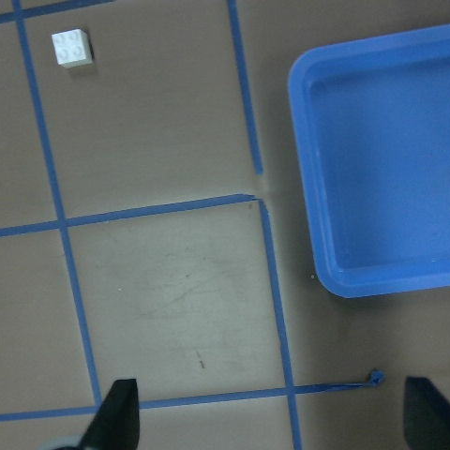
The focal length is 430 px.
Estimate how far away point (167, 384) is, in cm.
54.1
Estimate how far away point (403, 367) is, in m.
0.515
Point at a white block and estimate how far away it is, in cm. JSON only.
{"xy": [71, 44], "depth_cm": 47.5}
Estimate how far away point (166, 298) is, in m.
0.525
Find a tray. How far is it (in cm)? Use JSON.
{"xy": [415, 122], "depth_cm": 47.5}
